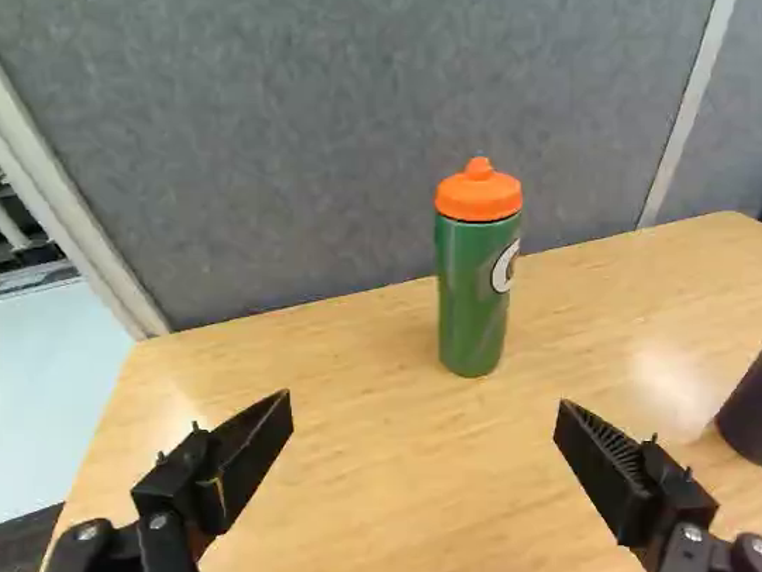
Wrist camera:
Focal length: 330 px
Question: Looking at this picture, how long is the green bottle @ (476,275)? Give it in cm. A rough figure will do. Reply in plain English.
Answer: The estimate for the length of the green bottle @ (476,275) is 22 centimeters.

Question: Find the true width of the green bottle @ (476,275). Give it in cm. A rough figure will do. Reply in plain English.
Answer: The green bottle @ (476,275) has a width of 7 centimeters.

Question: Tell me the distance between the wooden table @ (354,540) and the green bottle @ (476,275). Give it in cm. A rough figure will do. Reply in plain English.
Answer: The direct distance between the wooden table @ (354,540) and the green bottle @ (476,275) works out to 24 centimeters.

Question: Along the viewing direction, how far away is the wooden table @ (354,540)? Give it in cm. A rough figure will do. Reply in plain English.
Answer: The depth of the wooden table @ (354,540) is 26 centimeters.

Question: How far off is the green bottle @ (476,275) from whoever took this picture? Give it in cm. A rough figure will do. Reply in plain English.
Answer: In camera coordinates, the green bottle @ (476,275) has a depth of 29 centimeters.

